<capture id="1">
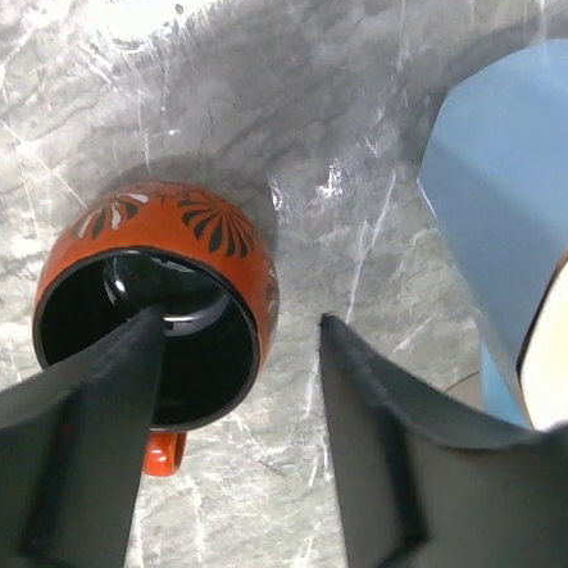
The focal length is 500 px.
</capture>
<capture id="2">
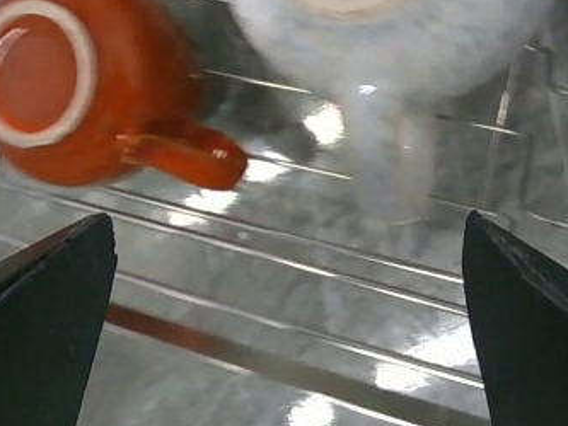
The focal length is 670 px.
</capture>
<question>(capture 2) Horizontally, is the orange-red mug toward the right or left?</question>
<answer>left</answer>
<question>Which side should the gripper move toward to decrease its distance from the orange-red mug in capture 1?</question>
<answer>left</answer>
